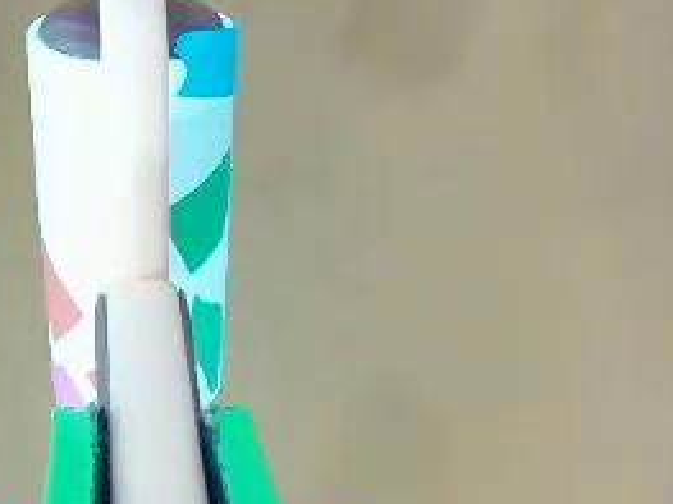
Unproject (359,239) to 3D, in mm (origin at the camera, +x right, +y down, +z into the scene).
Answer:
(11, -6, 456)

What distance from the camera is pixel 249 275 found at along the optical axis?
464mm

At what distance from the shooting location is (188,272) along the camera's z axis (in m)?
0.21

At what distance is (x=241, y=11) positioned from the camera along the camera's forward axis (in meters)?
0.44

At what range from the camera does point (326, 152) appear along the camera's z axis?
449 mm

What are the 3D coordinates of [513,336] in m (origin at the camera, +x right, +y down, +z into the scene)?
(0.088, 0.041, 0.457)

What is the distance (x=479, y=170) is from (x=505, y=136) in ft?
0.07

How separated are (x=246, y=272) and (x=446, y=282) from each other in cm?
9.9

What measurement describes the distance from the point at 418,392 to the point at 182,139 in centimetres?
30.3

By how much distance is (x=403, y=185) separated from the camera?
1.471 ft

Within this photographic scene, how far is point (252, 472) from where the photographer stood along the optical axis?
14.0 cm

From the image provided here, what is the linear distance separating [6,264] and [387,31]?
9.13 inches

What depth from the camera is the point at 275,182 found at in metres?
0.45

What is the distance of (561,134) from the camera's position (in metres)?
0.44

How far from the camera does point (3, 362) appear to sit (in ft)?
1.60

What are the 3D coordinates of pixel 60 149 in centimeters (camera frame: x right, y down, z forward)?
(-5.7, -2.1, 18.7)

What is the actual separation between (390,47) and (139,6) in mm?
277

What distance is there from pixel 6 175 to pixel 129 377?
342mm
